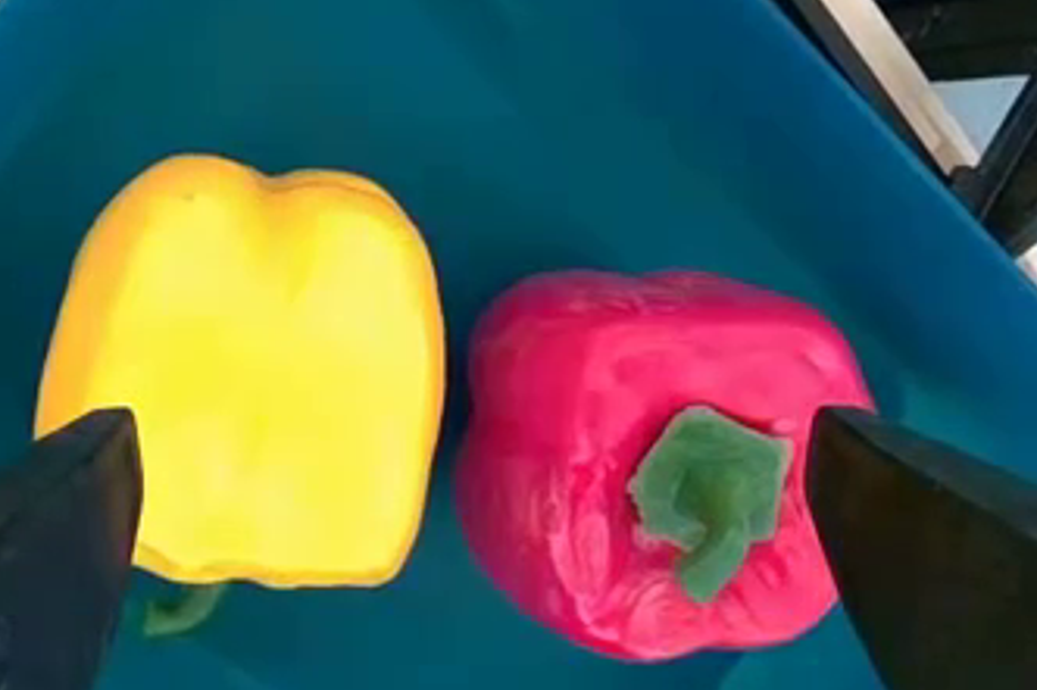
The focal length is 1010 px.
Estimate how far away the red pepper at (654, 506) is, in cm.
19.1
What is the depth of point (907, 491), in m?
0.087
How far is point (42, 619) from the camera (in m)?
0.081
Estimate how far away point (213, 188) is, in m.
0.158
